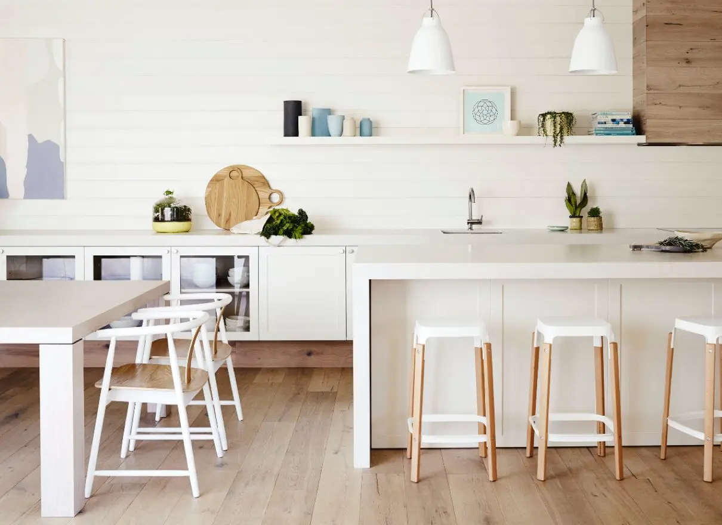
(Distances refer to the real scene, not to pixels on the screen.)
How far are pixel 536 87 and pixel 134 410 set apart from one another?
3.50 meters

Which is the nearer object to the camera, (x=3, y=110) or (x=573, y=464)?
(x=573, y=464)

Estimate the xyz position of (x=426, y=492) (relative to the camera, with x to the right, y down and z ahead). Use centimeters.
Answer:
(26, 89, 302)

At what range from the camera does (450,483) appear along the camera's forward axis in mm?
3109

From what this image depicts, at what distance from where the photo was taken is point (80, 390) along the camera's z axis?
9.21 feet

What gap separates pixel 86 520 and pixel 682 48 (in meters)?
4.50

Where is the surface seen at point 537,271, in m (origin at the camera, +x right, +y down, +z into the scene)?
(0.74, 0.04, 3.24)

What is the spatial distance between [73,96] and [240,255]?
1.70 meters

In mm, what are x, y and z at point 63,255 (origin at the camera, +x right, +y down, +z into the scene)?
(-1919, -48, 5004)

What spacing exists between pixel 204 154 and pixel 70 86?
1047 millimetres

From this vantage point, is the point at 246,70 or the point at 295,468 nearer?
the point at 295,468

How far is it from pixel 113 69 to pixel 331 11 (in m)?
1.57

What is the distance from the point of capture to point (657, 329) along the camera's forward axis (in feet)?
11.6

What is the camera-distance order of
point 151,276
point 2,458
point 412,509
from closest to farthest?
point 412,509, point 2,458, point 151,276

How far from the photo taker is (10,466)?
330 cm

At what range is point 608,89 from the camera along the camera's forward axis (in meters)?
5.41

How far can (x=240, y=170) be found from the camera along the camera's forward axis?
545 cm

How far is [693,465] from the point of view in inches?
130

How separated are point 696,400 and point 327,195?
9.29ft

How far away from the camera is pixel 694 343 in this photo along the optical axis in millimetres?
3543

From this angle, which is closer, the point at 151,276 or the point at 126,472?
the point at 126,472

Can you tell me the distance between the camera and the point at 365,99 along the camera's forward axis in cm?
541

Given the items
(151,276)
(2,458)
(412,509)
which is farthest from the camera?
(151,276)
